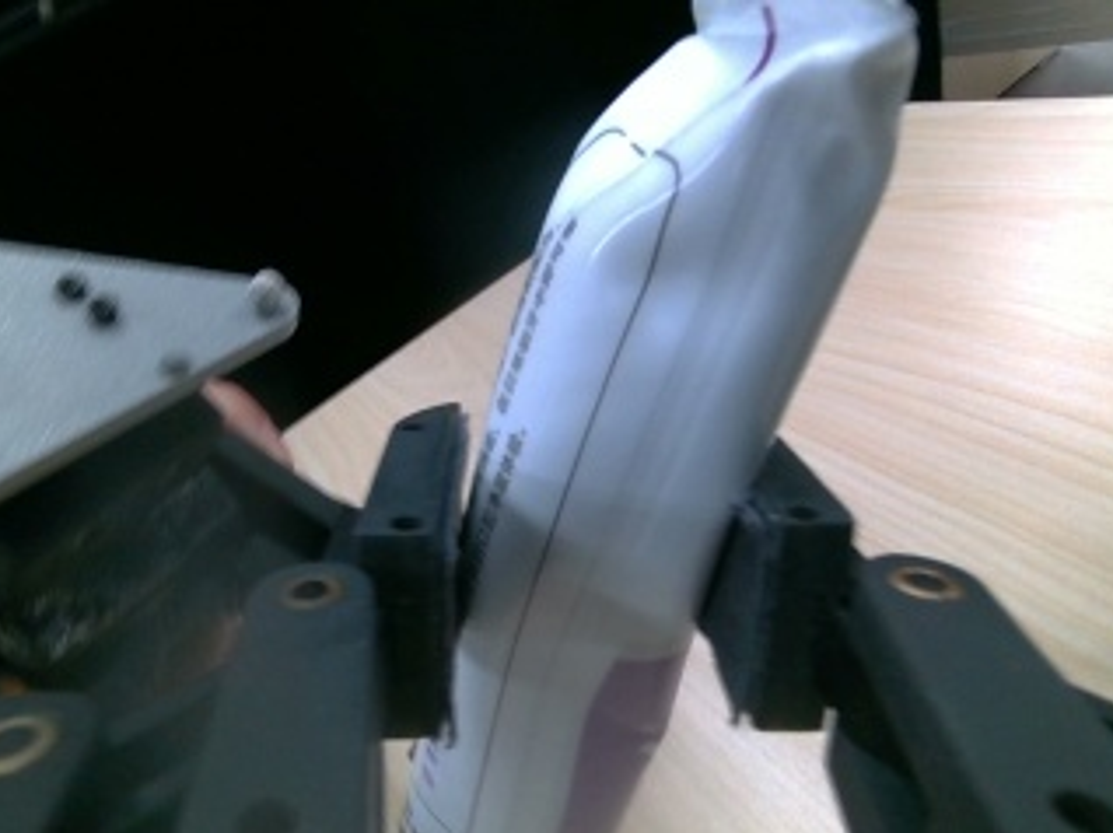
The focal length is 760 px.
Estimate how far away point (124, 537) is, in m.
0.144
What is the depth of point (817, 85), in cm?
6.8
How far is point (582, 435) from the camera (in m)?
0.082
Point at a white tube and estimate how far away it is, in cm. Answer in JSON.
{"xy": [722, 183], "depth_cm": 7.2}
